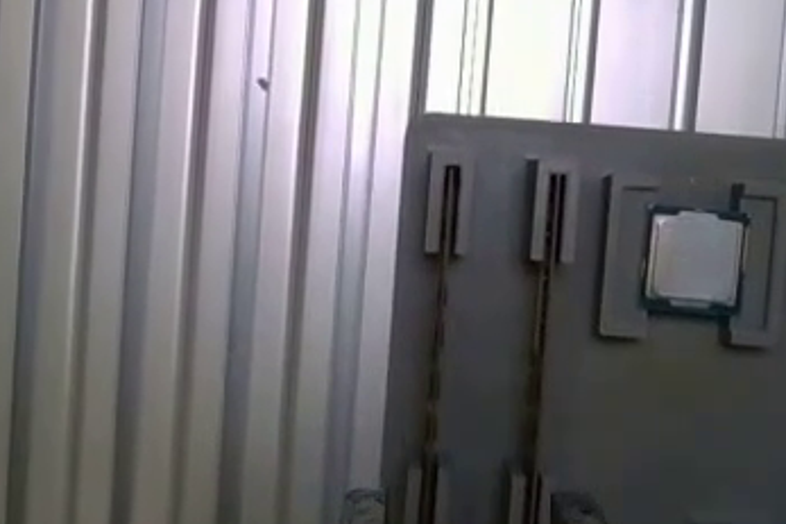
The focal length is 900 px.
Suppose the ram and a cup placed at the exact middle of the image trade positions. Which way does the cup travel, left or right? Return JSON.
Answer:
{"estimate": "right"}
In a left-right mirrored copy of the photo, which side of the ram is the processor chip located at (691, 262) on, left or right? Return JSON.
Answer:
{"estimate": "left"}
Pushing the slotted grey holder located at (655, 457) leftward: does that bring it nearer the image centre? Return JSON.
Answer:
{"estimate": "yes"}
